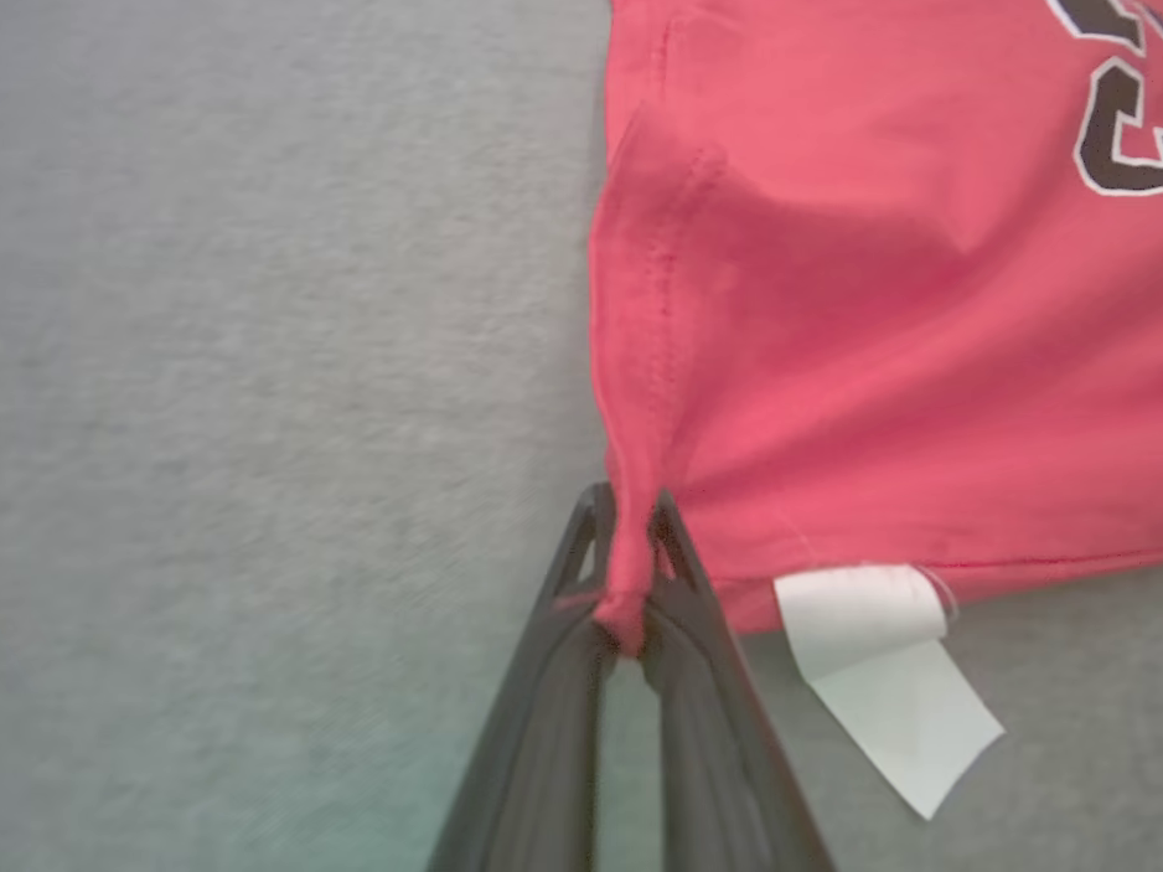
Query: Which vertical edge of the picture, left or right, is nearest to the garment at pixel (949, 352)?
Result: right
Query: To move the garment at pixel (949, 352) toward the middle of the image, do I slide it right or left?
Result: left
